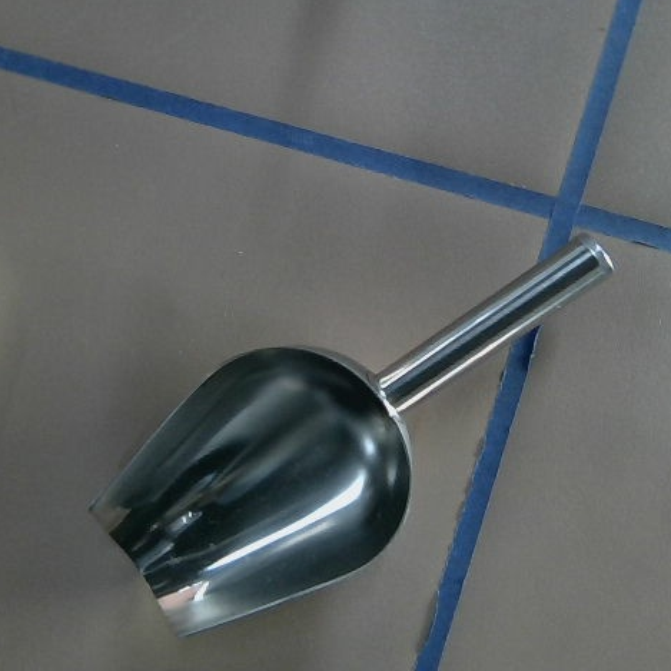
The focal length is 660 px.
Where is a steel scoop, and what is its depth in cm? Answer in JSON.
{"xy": [269, 488], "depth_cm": 27.7}
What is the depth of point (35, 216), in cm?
30.8
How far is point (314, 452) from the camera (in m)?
0.27
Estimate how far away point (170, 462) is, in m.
0.28
